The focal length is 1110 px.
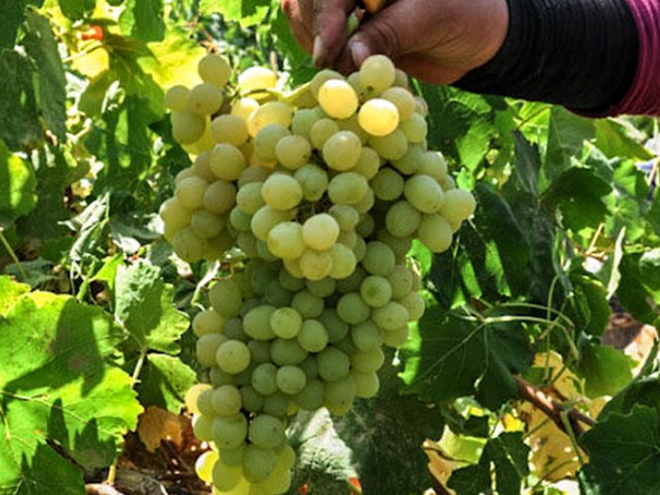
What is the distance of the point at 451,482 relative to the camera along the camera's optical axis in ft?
4.22

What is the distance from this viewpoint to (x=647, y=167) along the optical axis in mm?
2635

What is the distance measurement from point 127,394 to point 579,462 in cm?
59

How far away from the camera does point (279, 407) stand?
0.82 m

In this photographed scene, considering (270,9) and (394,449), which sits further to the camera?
(270,9)

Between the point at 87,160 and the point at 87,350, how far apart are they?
907 millimetres

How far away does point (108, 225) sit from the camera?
1494mm

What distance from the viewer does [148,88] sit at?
173 centimetres

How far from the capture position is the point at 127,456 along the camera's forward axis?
1.62 metres

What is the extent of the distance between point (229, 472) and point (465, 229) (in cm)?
54

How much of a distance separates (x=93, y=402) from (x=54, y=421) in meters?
0.04

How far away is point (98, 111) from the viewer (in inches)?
69.2

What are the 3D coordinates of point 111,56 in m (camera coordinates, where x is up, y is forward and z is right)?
(0.30, 1.75, -0.34)

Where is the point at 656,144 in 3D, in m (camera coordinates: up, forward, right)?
(0.16, 1.73, 0.51)

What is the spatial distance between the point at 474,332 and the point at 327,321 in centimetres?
48

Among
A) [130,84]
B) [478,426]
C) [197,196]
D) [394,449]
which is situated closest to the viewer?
[197,196]

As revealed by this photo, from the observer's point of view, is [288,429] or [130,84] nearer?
[288,429]

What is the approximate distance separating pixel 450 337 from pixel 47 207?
637mm

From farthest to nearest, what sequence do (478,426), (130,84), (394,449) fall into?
(130,84) > (478,426) > (394,449)

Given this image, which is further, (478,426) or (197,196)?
(478,426)

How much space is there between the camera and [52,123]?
1503 millimetres

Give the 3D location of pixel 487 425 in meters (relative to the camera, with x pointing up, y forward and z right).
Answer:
(-0.23, 1.46, 0.21)

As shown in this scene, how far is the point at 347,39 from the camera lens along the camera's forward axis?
914 mm
